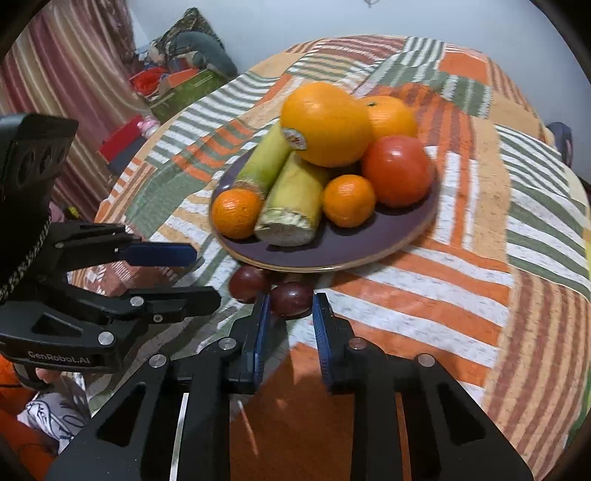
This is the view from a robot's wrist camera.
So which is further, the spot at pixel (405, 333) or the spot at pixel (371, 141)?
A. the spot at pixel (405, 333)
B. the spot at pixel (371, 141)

B

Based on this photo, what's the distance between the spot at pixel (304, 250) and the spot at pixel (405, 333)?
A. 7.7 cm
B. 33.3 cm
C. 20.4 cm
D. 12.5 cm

A

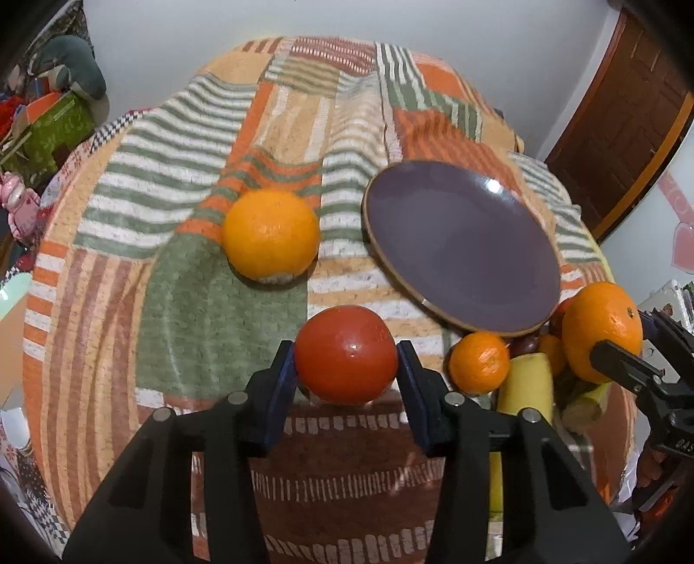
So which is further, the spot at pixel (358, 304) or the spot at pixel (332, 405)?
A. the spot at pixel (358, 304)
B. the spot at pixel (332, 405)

A

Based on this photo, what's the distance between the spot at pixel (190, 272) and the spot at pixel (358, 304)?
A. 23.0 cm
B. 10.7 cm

B

